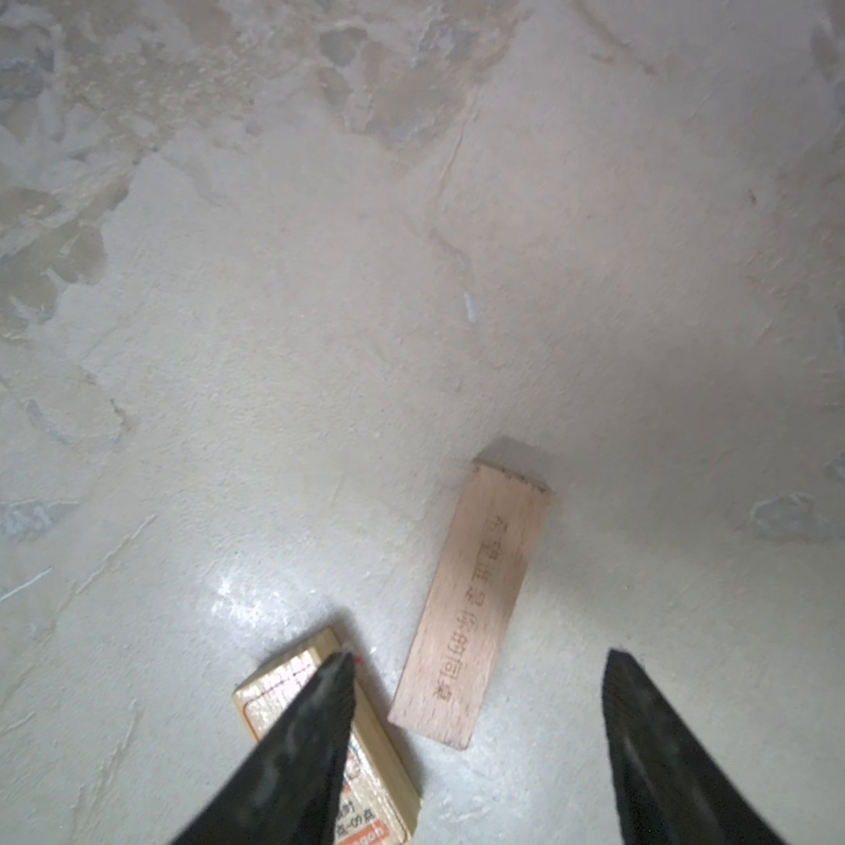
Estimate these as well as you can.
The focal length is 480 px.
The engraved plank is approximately one inch in width.
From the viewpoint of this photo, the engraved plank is five inches away.
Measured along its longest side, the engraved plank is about three inches.
